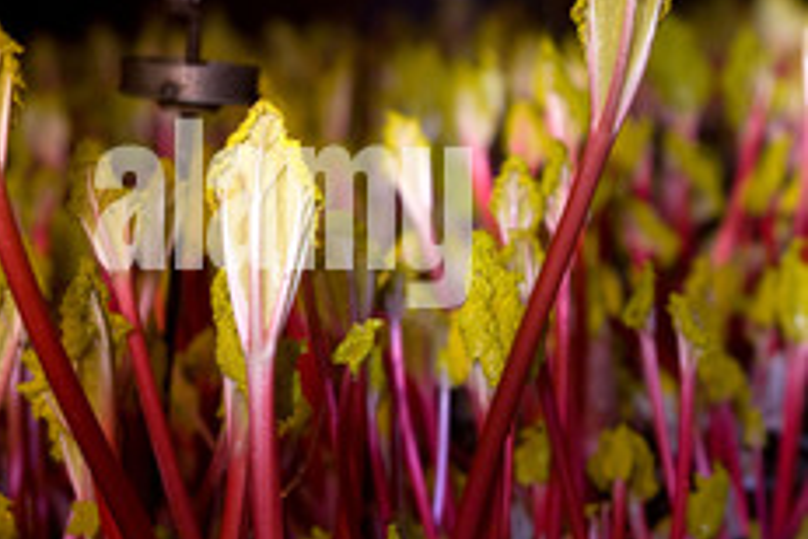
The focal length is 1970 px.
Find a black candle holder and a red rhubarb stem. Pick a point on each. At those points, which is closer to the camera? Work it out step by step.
Black candle holder: at (190, 68), depth: about 126.1 cm
Red rhubarb stem: at (491, 456), depth: about 112.1 cm
Comparison: 112.1 < 126.1
Closer: red rhubarb stem
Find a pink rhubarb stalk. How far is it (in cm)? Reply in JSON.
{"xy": [610, 82], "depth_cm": 109.0}
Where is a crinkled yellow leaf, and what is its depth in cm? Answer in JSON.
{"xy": [264, 225], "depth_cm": 105.9}
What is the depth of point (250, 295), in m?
1.068
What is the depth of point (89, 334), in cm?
114.9
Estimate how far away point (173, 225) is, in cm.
127.0
